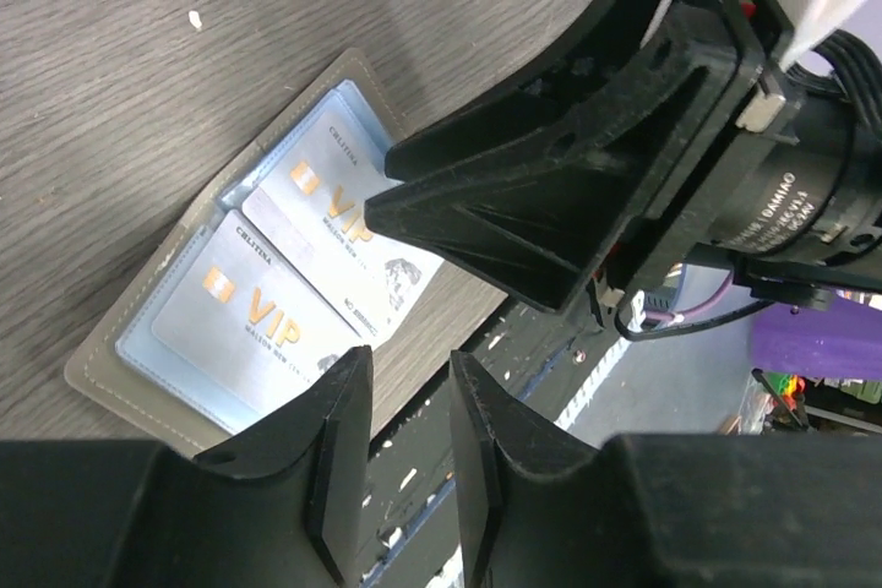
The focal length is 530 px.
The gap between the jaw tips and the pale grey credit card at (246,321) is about 0.074 m.
